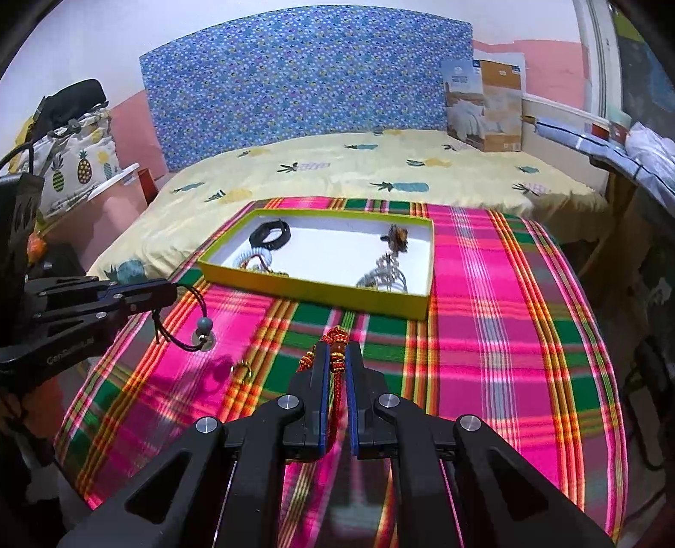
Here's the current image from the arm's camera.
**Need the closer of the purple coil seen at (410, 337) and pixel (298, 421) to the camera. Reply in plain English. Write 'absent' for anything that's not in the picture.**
absent

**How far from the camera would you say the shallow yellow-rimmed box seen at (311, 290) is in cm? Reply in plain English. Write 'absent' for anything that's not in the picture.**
Maybe 26.3cm.

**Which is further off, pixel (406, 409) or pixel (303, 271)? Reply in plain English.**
Pixel (303, 271) is further away.

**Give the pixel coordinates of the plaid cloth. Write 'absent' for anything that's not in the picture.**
(486, 317)

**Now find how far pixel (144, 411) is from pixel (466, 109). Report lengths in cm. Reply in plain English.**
166.1cm or so.

